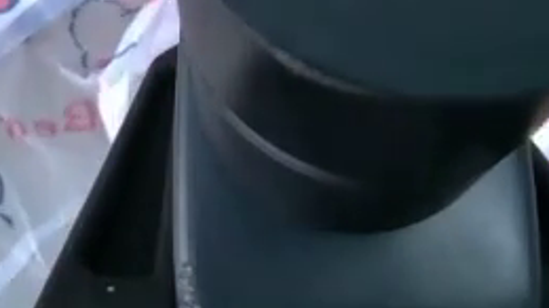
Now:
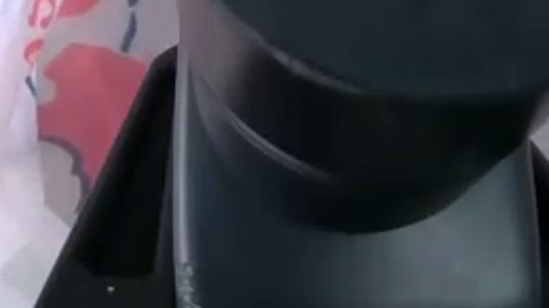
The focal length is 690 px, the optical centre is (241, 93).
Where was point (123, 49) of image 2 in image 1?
out of view
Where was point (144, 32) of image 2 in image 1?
out of view
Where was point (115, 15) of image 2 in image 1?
out of view
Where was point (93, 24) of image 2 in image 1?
out of view
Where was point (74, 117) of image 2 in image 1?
out of view
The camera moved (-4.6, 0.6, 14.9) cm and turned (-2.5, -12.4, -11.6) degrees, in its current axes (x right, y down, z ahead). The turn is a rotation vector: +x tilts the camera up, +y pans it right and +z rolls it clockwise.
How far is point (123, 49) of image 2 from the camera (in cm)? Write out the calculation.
Same point in image 1: out of view, so can't triangulate
Depth by eye ≈ 18.8 cm
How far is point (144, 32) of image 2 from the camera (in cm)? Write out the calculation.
Same point in image 1: out of view, so can't triangulate
Depth by eye ≈ 18.9 cm
